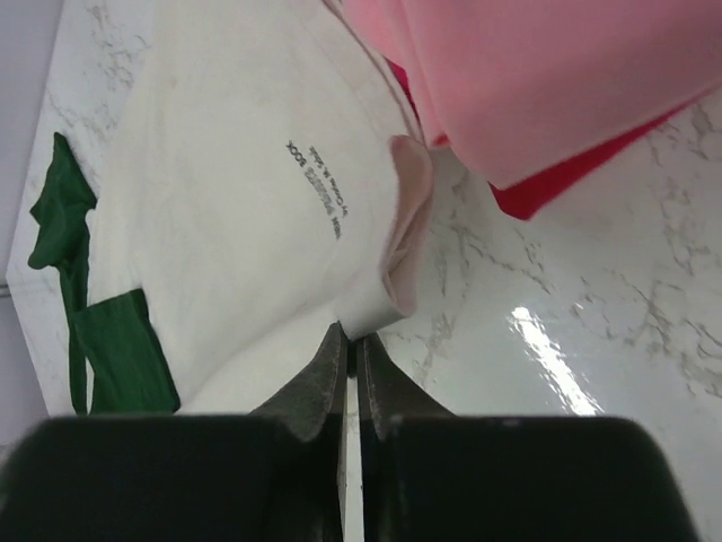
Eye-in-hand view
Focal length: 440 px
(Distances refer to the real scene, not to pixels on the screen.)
Between the spot at pixel (221,229) and the spot at pixel (214,315), the distance is 0.076 m.
Relative to the camera, the spot at pixel (132,72) sits at a depth of 0.418 m.
The camera depth at the spot at pixel (279,140) is 0.295 m.
The range from the camera to the spot at pixel (70,42) is 0.506 m.
Comparing the spot at pixel (130,253) with the spot at pixel (221,229), the nearer to the camera is the spot at pixel (221,229).
